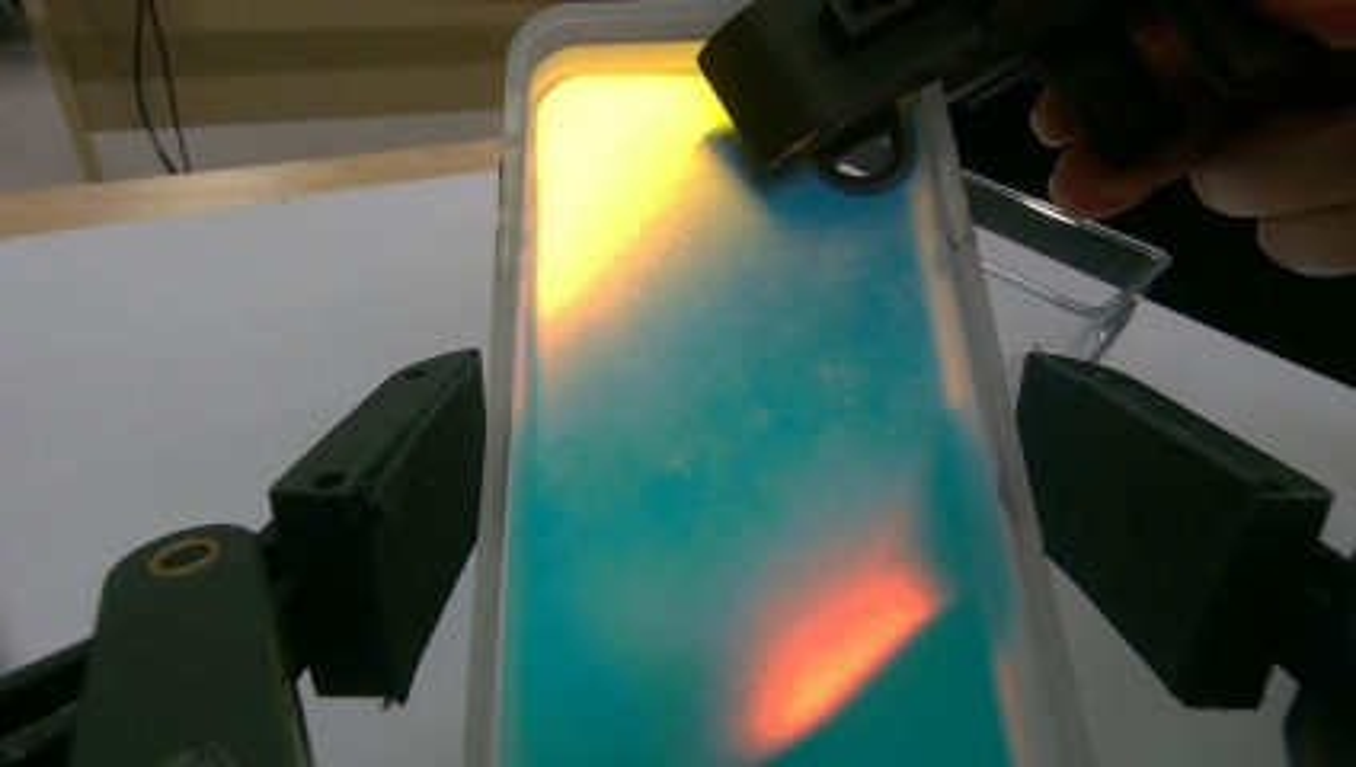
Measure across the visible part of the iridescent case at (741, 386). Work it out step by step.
Actual size ≈ 6.5 cm
Opposite edges: (490, 386), (1002, 386)
Size in pixels = 1002 - 490 = 512 px
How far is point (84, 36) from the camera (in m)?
1.119
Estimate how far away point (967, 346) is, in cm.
8.9
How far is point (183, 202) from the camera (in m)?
0.389
